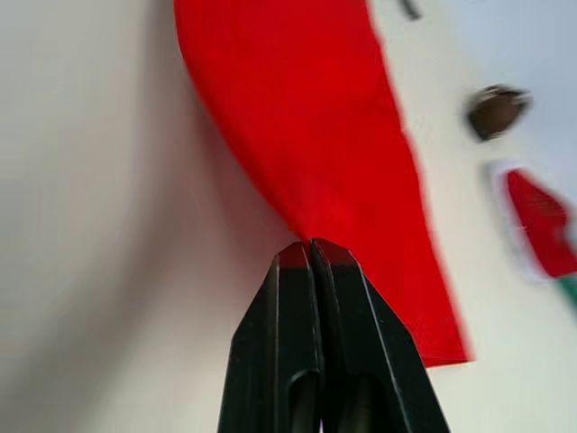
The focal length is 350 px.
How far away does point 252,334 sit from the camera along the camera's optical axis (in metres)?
0.062

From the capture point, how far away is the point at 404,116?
0.356m

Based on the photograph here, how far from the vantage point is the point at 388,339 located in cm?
6.0

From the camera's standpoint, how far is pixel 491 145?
457 mm

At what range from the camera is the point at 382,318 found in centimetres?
6.3

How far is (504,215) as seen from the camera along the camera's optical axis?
392 mm

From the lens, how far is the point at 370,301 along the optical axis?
6.6cm

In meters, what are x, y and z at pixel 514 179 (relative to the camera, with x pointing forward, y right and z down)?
(0.447, 0.288, -0.045)

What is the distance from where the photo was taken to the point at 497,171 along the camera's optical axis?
1.414ft

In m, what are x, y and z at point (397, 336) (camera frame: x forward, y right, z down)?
(0.061, 0.019, 0.021)

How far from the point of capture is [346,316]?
0.062 m

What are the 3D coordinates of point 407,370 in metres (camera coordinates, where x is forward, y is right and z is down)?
(0.057, 0.019, 0.025)
